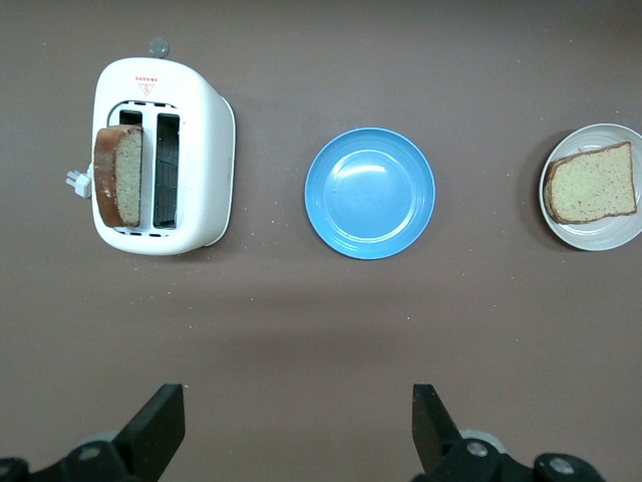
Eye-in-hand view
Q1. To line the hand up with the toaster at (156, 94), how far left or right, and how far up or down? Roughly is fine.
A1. 18 centimetres to the left, then 21 centimetres up

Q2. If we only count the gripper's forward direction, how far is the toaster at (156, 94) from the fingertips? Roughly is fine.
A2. 28 centimetres

